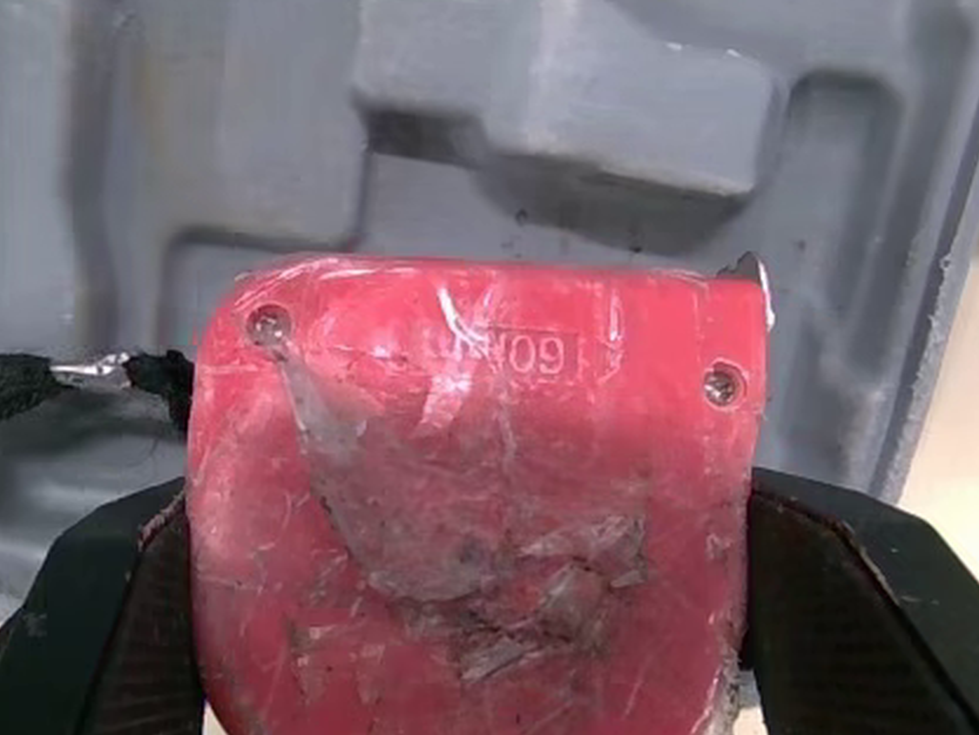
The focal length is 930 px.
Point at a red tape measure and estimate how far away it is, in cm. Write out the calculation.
Location: (480, 538)
Opposite edges: (190, 550), (744, 557)
Apparent size = √((744 − 190)² + (557 − 550)²) = 554 px
Real size ≈ 5.3 cm
Depth = focal length × real size ÷ apparent size = 930 × 5.3 ÷ 554 = 8.9 cm
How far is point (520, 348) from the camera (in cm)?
8.6
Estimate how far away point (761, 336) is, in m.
0.090
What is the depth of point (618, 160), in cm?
10.6
